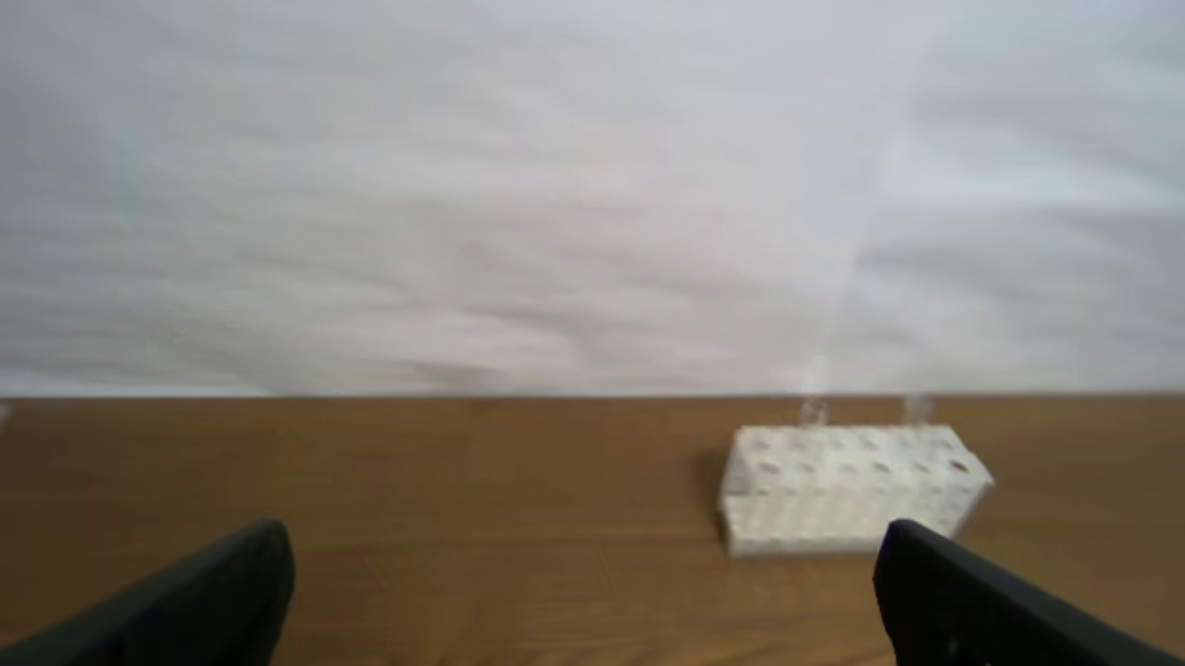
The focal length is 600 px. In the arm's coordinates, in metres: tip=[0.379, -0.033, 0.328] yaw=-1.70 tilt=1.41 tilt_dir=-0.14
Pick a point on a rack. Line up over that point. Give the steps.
Rack: at (852, 485)
Going straight down, the gripper lands: below the picture
Gap right in the picture ≈ 0.191 m
Gap up in the picture ≈ 0.243 m
Picture right, in the arm's axes = (cos(yaw), sin(yaw)) = (cos(-1.70), sin(-1.70)) = (-0.129, -0.992)
Picture up, in the arm's axes = (-sin(yaw), cos(yaw)) = (0.992, -0.129)
Move = gap right × picture right + gap up × picture up = 0.191 × (-0.129, -0.992) + 0.243 × (0.992, -0.129) = (0.216, -0.221) m
New position = tip + move = (0.379, -0.033) + (0.216, -0.221) = (0.595, -0.254) m
Length of the move = √(0.216² + (-0.221)²) = 0.309 m
Lined up before moving (within 0.02 m)? 0.309 ≥ 0.02, so no
